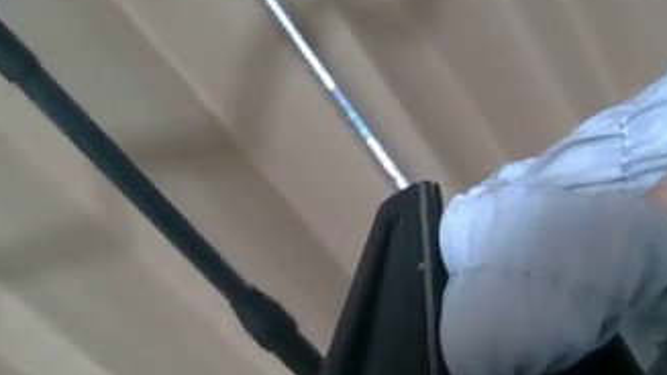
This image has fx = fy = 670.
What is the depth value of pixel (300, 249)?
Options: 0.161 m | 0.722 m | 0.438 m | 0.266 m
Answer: 0.722 m
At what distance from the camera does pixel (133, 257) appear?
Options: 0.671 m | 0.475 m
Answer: 0.671 m
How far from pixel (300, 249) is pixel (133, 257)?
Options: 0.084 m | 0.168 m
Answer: 0.168 m
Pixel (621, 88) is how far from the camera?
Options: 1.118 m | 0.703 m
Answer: 0.703 m
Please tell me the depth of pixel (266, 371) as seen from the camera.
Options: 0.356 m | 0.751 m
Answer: 0.751 m
